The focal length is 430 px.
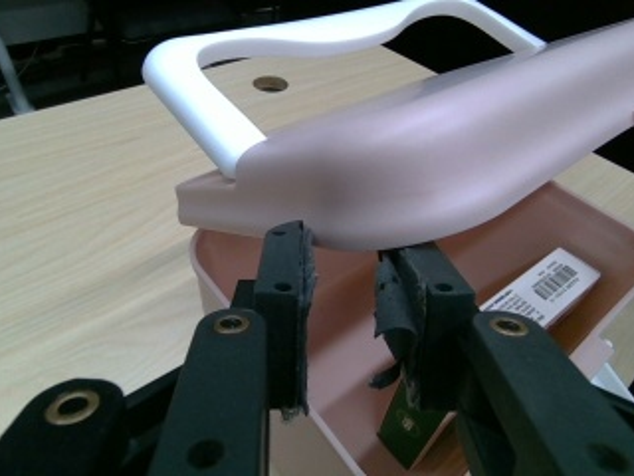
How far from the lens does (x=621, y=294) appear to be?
0.24m

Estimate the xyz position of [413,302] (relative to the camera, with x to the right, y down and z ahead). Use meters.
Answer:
(0.018, 0.012, 0.083)

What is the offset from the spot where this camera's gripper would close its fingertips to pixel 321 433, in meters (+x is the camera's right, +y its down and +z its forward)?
(-0.005, 0.062, 0.040)

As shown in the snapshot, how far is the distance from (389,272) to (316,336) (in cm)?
23.8

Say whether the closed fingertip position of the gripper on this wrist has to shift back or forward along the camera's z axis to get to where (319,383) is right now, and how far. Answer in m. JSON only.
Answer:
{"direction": "forward", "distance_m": 0.183}

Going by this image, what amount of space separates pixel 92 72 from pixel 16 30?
15.91 inches

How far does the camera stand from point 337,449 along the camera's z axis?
0.492ft

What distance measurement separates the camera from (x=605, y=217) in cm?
25.8

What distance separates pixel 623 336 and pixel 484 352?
14.81 inches

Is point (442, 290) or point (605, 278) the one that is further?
point (605, 278)

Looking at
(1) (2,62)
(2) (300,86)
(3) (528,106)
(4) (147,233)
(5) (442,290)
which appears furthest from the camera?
(1) (2,62)

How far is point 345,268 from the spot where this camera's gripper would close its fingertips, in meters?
0.23

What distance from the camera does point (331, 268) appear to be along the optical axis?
0.33 meters

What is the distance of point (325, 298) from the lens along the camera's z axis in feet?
1.10

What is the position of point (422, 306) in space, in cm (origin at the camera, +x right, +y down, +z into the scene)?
(1.9, 1.2, 7.8)

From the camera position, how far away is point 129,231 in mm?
378

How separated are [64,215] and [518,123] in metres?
0.39

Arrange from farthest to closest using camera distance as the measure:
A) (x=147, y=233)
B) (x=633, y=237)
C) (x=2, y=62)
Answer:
(x=2, y=62)
(x=147, y=233)
(x=633, y=237)

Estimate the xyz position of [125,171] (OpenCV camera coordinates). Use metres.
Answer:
(-0.197, -0.068, 0.436)

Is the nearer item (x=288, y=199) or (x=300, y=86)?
(x=288, y=199)

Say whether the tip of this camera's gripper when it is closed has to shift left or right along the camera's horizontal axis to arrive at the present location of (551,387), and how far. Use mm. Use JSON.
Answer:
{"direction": "right", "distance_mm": 24}

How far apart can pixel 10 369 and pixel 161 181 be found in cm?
21.4

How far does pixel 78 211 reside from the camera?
388 mm

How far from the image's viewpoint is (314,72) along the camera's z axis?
641mm

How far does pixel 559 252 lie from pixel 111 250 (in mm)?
340

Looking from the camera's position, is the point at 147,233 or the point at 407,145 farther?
the point at 147,233

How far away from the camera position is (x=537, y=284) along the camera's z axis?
0.26 meters
